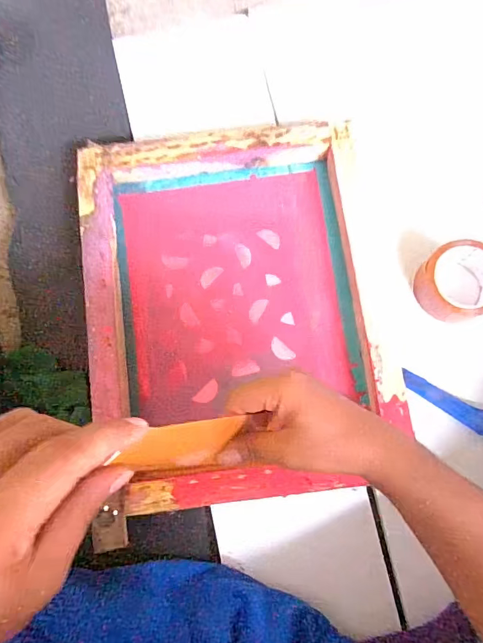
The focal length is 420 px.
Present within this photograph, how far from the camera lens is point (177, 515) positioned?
0.498 meters

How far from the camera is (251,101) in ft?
2.086

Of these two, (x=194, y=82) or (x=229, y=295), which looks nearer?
(x=229, y=295)

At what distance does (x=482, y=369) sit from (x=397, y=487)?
0.986ft

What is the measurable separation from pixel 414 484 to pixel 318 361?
0.796 ft

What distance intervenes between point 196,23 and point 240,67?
0.321 ft

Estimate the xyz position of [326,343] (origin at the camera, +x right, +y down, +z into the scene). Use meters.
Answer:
(0.110, 0.029, 0.542)

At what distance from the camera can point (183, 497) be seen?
1.551 ft

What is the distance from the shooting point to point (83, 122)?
69.2 cm

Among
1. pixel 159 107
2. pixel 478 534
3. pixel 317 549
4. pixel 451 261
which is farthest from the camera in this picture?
pixel 159 107

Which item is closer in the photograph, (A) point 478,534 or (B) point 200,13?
(A) point 478,534

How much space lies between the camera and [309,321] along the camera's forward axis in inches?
21.76

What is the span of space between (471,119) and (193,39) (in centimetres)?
42.0

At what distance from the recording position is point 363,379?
0.521 m

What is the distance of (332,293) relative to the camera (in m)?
0.554

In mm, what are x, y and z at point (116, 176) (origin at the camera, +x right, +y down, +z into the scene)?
(-167, -193, 578)

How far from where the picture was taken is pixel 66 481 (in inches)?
7.06

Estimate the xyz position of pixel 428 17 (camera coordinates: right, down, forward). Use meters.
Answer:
(0.277, -0.448, 0.650)

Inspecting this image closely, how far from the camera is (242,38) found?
648mm

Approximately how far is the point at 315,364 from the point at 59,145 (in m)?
0.517

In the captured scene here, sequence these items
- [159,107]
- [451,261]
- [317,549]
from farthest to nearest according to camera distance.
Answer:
[159,107] > [451,261] > [317,549]

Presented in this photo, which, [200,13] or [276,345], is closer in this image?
[276,345]

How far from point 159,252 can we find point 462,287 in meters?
0.415
